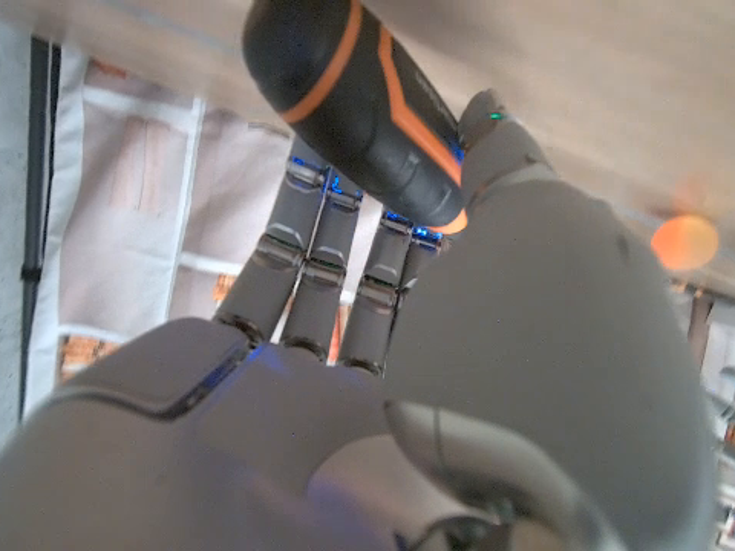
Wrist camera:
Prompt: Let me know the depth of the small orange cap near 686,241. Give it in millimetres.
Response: 280

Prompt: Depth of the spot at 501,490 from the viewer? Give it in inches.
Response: 1.9

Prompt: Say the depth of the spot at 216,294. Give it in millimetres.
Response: 552

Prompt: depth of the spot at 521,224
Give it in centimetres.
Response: 6.1

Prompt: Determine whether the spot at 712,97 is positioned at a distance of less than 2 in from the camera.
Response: No.

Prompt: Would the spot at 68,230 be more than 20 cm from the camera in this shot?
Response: Yes.

